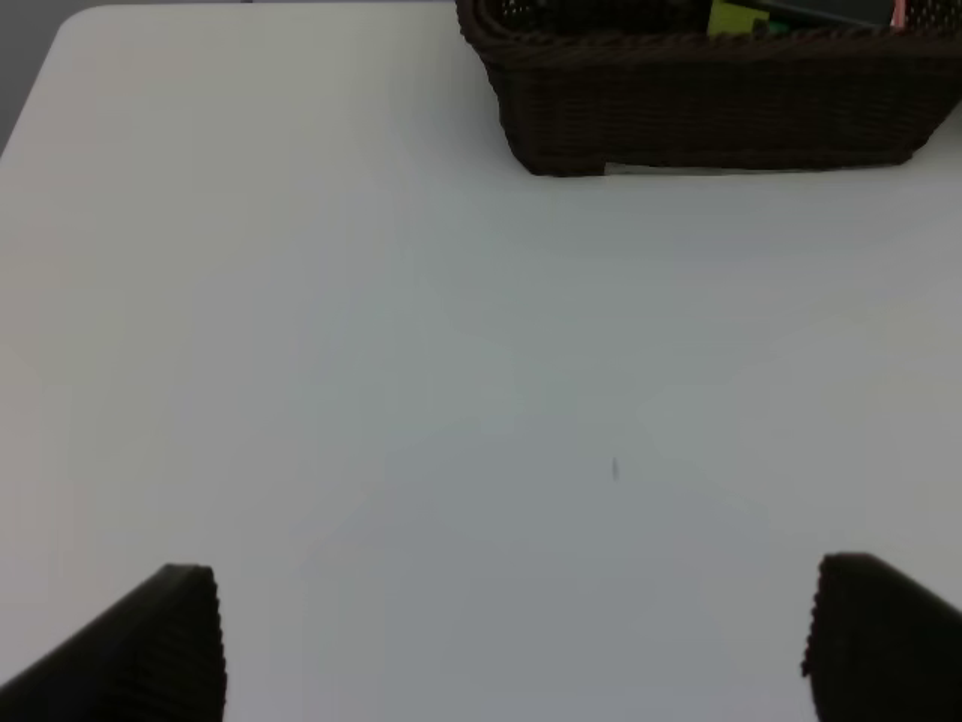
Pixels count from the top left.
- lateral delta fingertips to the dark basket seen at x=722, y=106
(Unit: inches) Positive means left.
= -5.0
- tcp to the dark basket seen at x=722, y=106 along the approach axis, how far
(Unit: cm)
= 41.3
